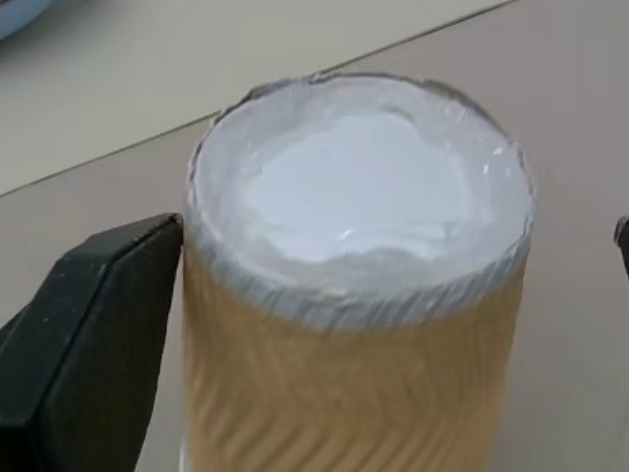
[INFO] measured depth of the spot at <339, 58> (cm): 27.2
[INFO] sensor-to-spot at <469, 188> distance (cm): 9.3
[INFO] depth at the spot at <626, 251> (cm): 10.1
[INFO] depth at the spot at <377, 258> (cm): 8.3
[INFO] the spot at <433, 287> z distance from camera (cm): 8.0
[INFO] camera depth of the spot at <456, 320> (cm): 8.6
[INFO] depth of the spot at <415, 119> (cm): 10.4
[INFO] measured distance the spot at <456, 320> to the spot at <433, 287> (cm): 0.8
